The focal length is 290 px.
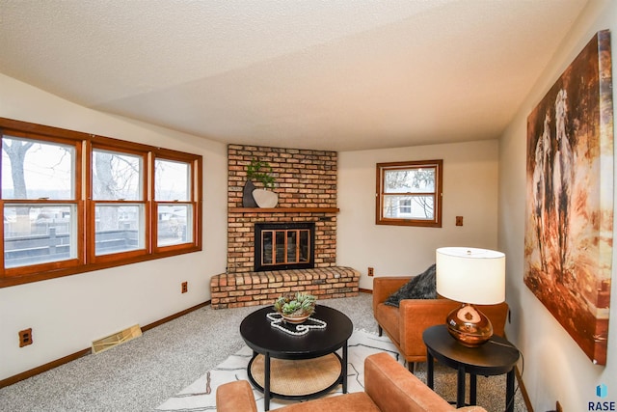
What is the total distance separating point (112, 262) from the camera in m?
2.81

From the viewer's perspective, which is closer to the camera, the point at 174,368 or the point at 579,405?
the point at 579,405

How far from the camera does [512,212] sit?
2721 millimetres

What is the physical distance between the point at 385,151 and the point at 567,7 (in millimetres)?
3119

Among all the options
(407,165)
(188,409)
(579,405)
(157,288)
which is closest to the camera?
(579,405)

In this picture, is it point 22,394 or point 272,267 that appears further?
point 272,267

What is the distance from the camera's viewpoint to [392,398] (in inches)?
49.9

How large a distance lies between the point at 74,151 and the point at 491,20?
3207 mm

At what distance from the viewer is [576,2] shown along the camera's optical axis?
1209 mm

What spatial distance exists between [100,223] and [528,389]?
3743 mm

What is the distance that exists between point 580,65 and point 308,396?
230cm

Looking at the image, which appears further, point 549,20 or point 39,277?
point 39,277

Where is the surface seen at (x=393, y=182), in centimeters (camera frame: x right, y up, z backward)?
(128, 35, -436)

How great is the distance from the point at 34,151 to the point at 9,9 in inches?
55.7

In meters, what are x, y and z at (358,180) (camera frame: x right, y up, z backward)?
(0.78, 0.39, -4.55)

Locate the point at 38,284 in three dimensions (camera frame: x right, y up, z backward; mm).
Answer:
(-2148, -620, -2303)

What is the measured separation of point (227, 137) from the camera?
12.2ft

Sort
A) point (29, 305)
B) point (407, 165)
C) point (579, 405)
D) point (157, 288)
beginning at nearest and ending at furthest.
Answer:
1. point (579, 405)
2. point (29, 305)
3. point (157, 288)
4. point (407, 165)

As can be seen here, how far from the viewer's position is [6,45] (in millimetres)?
1623

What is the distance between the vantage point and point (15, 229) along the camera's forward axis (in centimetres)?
223

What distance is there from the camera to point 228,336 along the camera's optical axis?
2.95 m

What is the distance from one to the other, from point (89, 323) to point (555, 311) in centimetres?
346

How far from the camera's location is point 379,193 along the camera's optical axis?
4391mm
